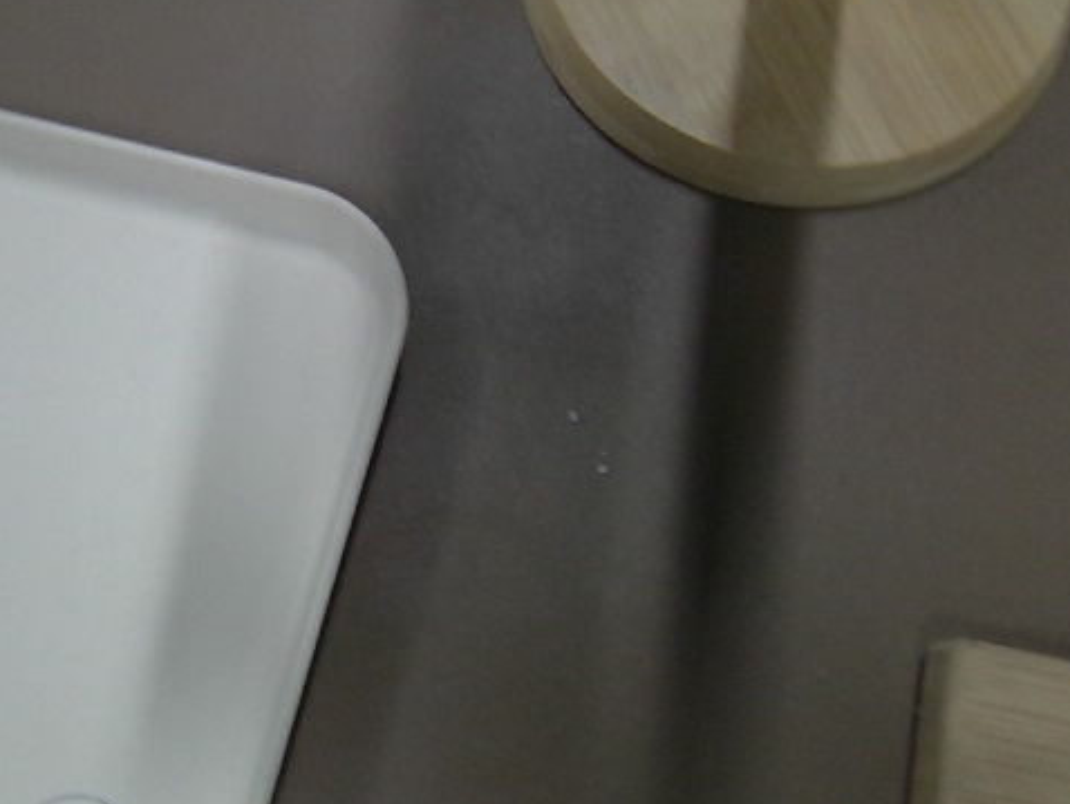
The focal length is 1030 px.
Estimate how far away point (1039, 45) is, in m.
0.27
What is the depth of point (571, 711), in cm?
24.2
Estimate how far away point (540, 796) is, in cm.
23.7
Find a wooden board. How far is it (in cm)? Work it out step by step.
Location: (777, 86)
Edges: (565, 87), (1042, 87)
Apparent size = 1042 − 565 = 477 px
Physical size ≈ 12.4 cm
Depth = focal length × physical size ÷ apparent size = 1030 × 12.4 ÷ 477 = 26.8 cm
